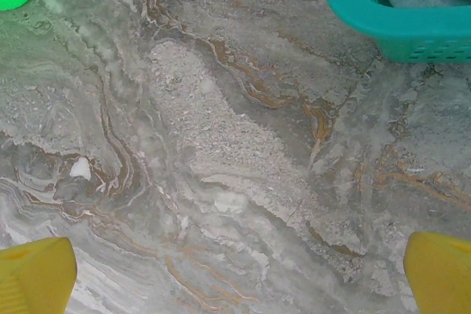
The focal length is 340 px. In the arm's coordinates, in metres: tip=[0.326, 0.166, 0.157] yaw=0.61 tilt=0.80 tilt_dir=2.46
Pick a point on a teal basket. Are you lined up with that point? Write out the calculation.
Teal basket: at (457, 33)
Going straight down, the gripper lands at: (297, 240)
Gap right in the image ≈ 0.079 m
Gap up in the image ≈ 0.076 m
Image right, in the arm's axes = (cos(yaw), sin(yaw)) = (cos(0.61), sin(0.61)) = (0.820, 0.573)
Image up, in the arm's axes = (-sin(yaw), cos(yaw)) = (-0.573, 0.820)
Move = gap right × image right + gap up × image up = 0.079 × (0.820, 0.573) + 0.076 × (-0.573, 0.820) = (0.021, 0.108) m
New position = tip + move = (0.326, 0.166) + (0.021, 0.108) = (0.347, 0.274) m
Distance to move = √(0.021² + 0.108²) = 0.110 m
Lined up (within 0.02 m)? 0.110 ≥ 0.02, so no
